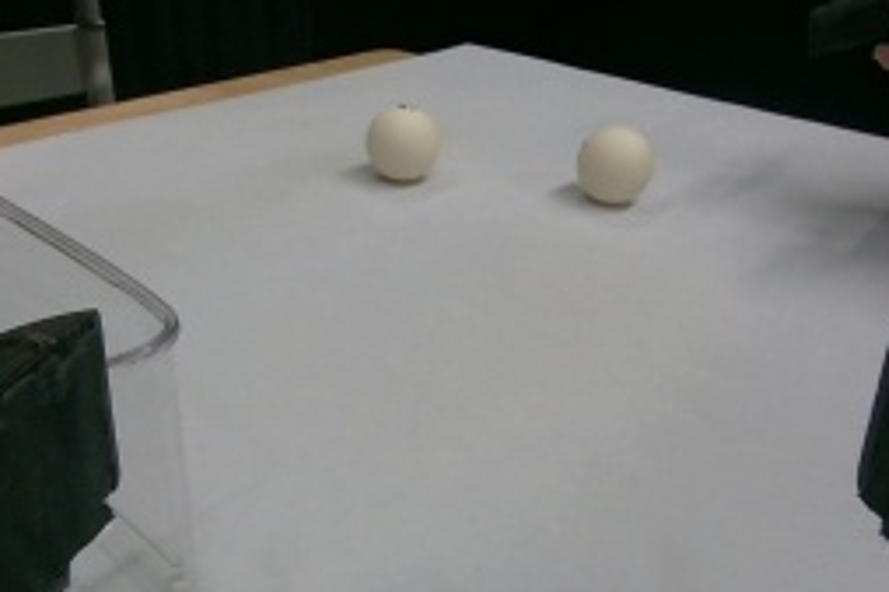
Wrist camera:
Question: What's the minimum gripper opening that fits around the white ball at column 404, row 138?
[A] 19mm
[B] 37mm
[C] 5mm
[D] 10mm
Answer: B

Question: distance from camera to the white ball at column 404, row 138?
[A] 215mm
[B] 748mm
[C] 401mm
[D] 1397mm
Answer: C

